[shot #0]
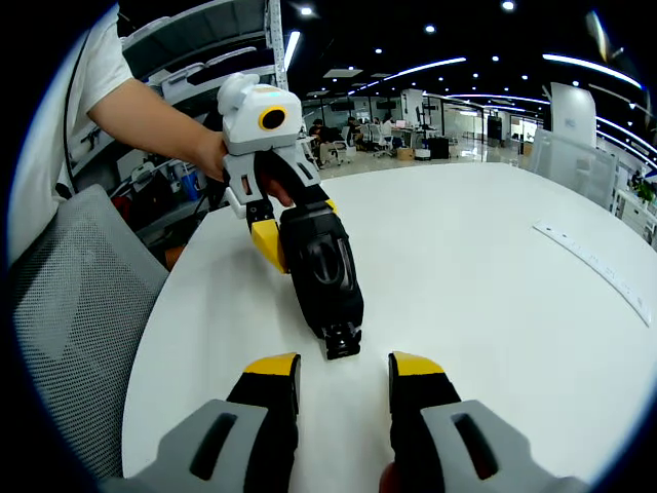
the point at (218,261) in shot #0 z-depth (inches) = 11.0
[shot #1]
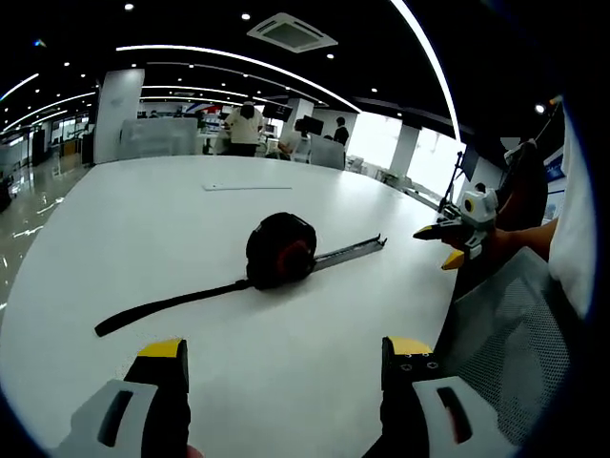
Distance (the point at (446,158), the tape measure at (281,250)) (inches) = 237.5
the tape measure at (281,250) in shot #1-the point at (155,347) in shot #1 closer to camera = point at (155,347) in shot #1
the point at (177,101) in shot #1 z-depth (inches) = 188.5
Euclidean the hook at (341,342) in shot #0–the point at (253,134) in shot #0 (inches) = 7.5
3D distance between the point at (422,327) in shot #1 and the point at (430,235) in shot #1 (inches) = 8.5
